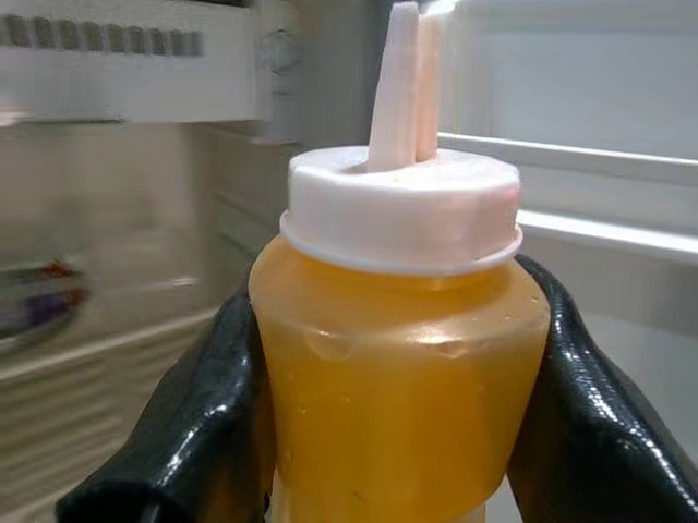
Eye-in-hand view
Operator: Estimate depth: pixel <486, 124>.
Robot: 324 mm, roughly.
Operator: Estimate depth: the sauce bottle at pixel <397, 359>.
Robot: 56 mm, roughly.
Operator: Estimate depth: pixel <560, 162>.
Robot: 264 mm, roughly.
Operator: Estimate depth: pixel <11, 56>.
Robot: 294 mm, roughly.
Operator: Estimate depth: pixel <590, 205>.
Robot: 270 mm, roughly.
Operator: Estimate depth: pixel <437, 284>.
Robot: 60 mm, roughly.
